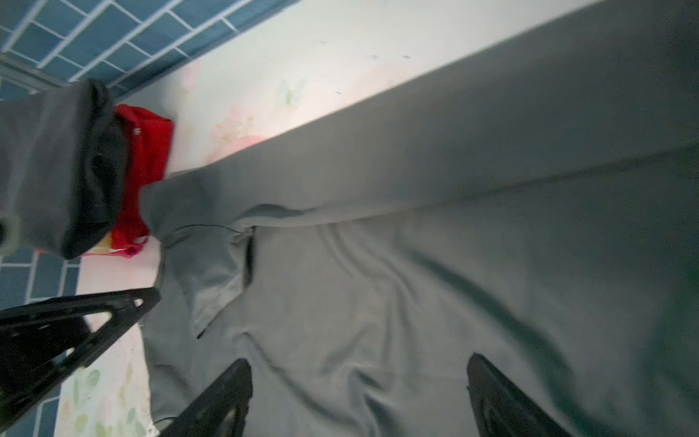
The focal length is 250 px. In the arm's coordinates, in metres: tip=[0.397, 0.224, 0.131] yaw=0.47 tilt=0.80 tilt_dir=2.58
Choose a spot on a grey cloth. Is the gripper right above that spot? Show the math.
Grey cloth: pixel (64, 146)
Going straight down, the gripper lands at: (420, 323)
Gap right in the picture ~ -0.396 m
Gap up in the picture ~ 0.183 m
Picture right, in the arm's axes = (cos(yaw), sin(yaw)) = (cos(0.47), sin(0.47)) = (0.892, 0.453)
Picture up, in the arm's axes = (-sin(yaw), cos(yaw)) = (-0.453, 0.892)
Move = gap right * picture right + gap up * picture up = -0.396 * (0.892, 0.453) + 0.183 * (-0.453, 0.892) = (-0.436, -0.016) m
Goal = tip + move = (0.397, 0.224) + (-0.436, -0.016) = (-0.039, 0.208) m
Length of the move = sqrt((-0.436)**2 + (-0.016)**2) = 0.436 m
Lined up (within 0.02 m)? 0.436 >= 0.02, so no
